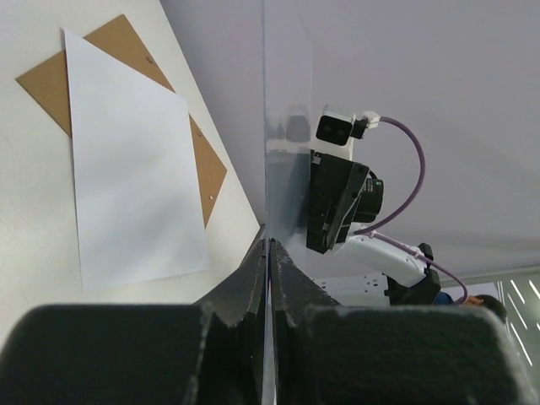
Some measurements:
Relative to the camera, pixel (66, 55) sits at a depth of 49 cm.
Relative to the camera, pixel (215, 294) sits at a depth of 9 cm.
As the crow flies, pixel (8, 122) to pixel (367, 149) is 72 cm.
From the lens, pixel (367, 149) is about 85 cm away.
A string stretched from pixel (238, 86) to pixel (215, 294) would measure 84 cm.
Pixel (513, 271) lies at roughly 90 cm from the camera.
